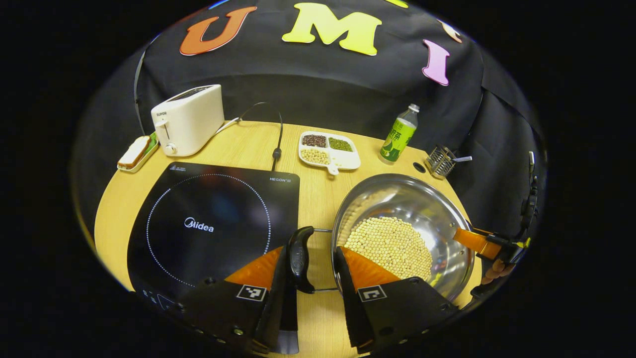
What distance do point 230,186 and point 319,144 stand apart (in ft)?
0.817

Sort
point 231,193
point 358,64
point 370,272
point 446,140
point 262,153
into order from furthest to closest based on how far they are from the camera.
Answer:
point 446,140 > point 358,64 > point 262,153 > point 231,193 > point 370,272

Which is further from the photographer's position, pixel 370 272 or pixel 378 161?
pixel 378 161

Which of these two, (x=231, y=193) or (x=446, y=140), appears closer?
(x=231, y=193)

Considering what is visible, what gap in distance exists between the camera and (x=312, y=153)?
1.183ft

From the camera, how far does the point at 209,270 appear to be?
5.14 inches

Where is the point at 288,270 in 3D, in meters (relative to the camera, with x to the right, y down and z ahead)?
(-0.022, 0.080, 0.107)

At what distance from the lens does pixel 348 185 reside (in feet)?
1.056

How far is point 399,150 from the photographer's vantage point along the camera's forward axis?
1.217 feet

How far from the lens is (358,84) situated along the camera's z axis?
18.46 inches

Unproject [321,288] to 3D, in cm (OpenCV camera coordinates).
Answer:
(0.6, 15.9, 16.5)

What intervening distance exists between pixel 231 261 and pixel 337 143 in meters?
0.386

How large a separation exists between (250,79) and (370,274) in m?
0.638

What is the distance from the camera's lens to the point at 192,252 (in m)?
0.138

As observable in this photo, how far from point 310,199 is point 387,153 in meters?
0.262

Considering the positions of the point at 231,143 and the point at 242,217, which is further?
the point at 231,143

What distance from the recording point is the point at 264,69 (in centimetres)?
39.4

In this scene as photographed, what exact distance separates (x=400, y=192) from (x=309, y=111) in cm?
47.6

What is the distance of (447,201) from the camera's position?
0.679 ft

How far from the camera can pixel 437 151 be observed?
0.405 meters

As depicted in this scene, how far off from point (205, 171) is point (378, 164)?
0.408 m

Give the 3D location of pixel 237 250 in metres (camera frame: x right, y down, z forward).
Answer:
(-0.099, 0.097, 0.164)

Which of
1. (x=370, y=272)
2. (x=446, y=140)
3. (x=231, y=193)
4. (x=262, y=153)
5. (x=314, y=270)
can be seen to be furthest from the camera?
(x=446, y=140)
